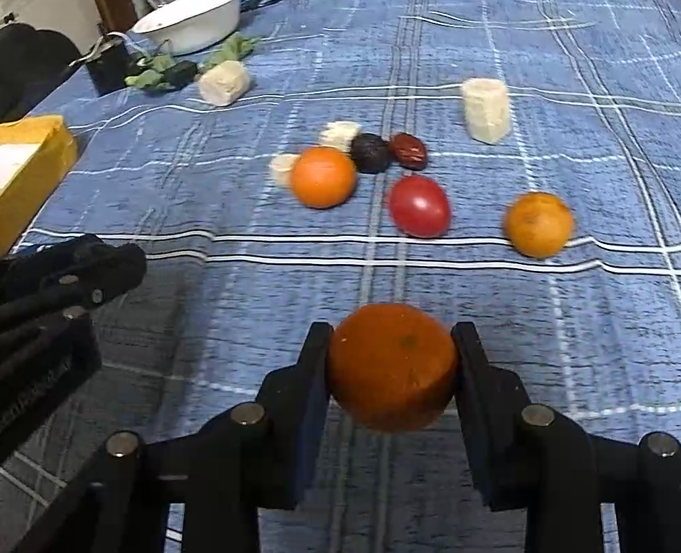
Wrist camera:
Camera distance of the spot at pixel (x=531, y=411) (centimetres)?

7.5 cm

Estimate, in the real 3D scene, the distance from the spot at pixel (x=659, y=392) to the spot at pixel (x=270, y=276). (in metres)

0.172 m

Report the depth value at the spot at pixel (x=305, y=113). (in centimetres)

27.2 cm

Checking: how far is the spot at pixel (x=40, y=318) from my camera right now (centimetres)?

9.2 cm

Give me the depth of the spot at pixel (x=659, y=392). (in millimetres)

121 mm

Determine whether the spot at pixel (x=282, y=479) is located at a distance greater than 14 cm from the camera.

nope

